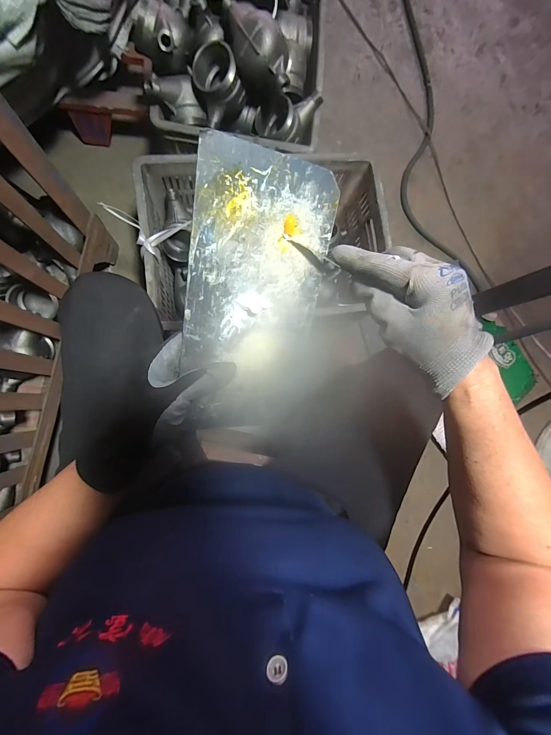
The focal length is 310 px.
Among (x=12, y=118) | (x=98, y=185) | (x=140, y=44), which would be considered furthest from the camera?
(x=98, y=185)

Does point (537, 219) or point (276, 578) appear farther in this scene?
point (537, 219)

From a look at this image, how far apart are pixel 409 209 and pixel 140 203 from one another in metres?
0.74

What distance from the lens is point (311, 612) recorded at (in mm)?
192

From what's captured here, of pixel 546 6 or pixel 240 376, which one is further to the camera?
pixel 546 6

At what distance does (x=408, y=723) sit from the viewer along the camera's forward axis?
0.15m

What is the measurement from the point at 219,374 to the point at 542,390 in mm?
1033

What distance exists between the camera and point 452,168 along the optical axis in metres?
0.93

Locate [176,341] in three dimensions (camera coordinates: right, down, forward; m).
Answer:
(-0.083, -0.022, 0.259)

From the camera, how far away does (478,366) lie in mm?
227

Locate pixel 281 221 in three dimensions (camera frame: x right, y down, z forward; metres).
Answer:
(0.005, -0.116, 0.249)

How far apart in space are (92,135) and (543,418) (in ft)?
4.55

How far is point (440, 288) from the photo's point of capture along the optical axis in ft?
0.70

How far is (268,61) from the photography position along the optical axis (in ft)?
1.60

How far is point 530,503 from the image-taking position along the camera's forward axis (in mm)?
241

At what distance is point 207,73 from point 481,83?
3.060 feet

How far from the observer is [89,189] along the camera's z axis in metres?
0.74

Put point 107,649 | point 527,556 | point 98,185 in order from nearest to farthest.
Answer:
1. point 107,649
2. point 527,556
3. point 98,185

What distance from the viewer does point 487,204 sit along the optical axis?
0.93 m

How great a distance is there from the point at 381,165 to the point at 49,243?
85.0 cm

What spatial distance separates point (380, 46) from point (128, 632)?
137.8cm

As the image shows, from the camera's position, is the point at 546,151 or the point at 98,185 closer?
the point at 98,185

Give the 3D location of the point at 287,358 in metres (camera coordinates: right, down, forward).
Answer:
(0.012, -0.009, 0.305)
